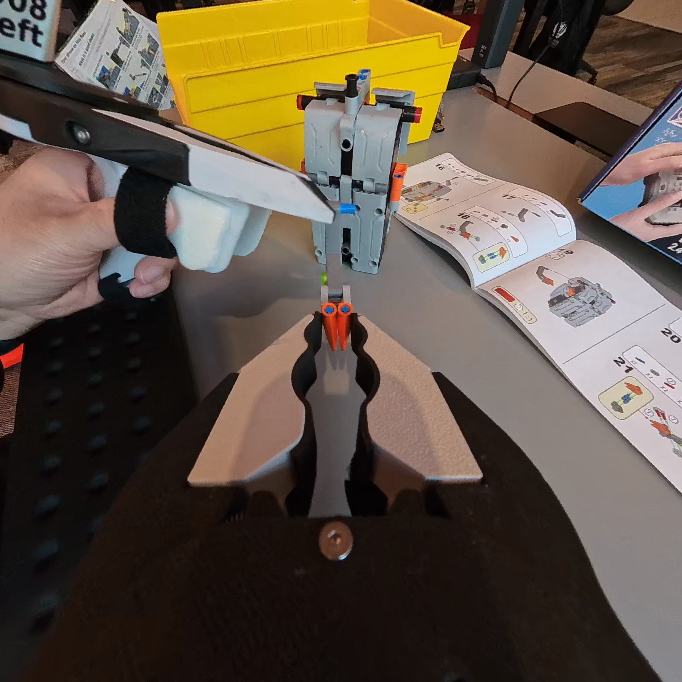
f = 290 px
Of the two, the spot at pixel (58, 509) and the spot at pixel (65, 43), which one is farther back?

the spot at pixel (65, 43)

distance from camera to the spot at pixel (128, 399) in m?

0.172 m

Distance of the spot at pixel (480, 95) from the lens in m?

0.444 m

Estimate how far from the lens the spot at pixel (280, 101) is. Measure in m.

0.269 m

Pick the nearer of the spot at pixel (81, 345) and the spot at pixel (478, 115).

the spot at pixel (81, 345)

